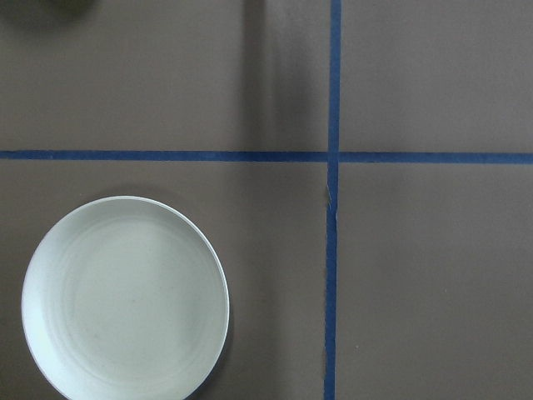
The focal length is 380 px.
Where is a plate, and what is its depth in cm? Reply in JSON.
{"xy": [127, 299], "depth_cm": 38.3}
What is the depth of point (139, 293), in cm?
38.2
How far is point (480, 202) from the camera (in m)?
0.353
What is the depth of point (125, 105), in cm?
39.4
